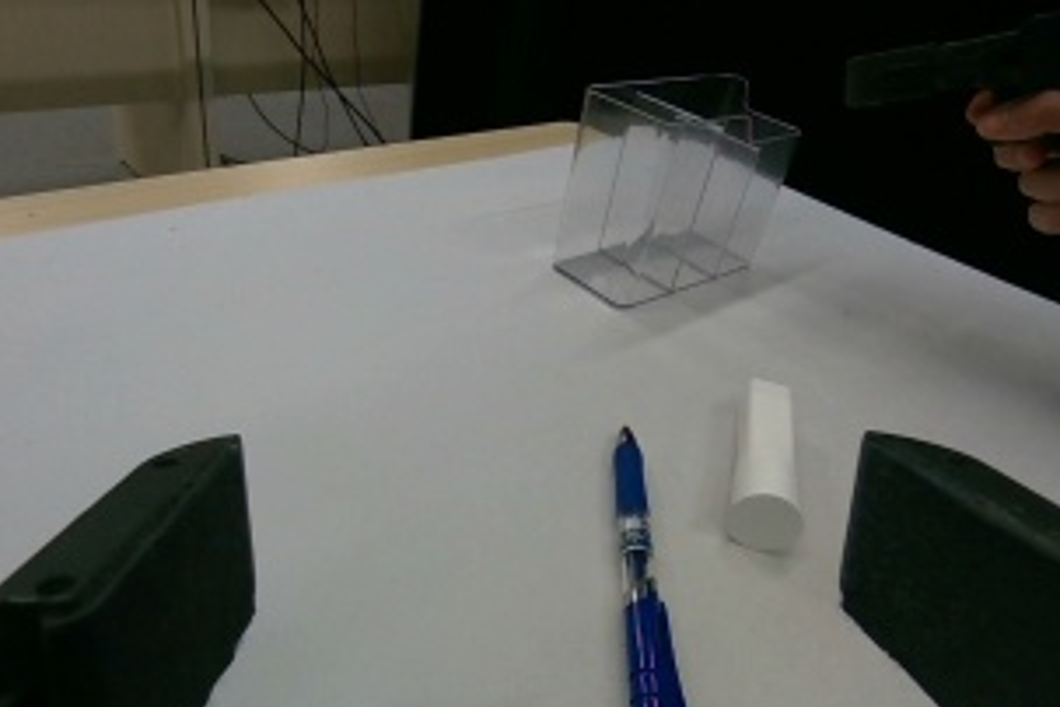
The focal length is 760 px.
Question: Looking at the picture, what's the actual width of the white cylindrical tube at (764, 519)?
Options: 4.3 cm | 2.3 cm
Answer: 2.3 cm

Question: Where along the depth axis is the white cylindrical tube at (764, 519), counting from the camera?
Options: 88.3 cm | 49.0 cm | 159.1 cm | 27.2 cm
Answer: 27.2 cm

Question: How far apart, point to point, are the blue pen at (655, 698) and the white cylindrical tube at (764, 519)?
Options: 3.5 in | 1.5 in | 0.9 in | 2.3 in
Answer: 3.5 in

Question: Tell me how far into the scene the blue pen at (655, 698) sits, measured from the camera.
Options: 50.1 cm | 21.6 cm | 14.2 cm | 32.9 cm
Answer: 21.6 cm

